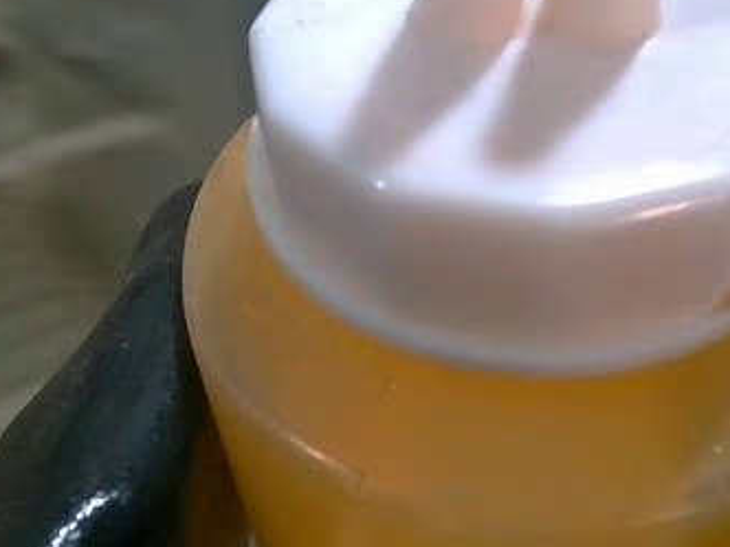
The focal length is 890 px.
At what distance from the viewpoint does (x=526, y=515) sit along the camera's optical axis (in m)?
0.06

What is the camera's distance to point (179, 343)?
0.209ft

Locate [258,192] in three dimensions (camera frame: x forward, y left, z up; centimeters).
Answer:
(6.3, 0.8, 0.6)

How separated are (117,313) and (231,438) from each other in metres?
0.01

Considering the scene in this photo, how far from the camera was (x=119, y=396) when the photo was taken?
0.199 ft

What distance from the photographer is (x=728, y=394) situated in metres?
0.06

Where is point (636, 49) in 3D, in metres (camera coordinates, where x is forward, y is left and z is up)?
(0.059, -0.019, 0.015)

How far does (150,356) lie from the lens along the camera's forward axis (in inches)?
2.47

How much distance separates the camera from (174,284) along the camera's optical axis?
67 mm

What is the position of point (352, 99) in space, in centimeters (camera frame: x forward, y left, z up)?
(5.7, 0.1, 1.1)

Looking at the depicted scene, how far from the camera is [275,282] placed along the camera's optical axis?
0.06 m

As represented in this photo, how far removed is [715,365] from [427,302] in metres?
0.02

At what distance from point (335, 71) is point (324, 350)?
0.74 inches

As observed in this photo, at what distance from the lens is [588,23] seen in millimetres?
58

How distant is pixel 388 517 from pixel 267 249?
20 millimetres

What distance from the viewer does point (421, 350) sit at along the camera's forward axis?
2.28 inches

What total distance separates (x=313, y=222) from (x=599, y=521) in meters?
0.03

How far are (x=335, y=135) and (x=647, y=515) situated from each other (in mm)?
31
